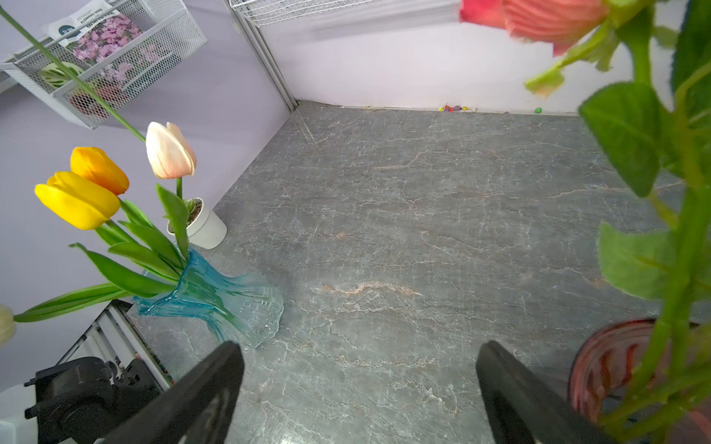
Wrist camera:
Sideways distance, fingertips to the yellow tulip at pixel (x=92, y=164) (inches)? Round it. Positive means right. -9
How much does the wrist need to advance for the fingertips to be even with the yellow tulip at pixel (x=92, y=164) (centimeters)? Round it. 14
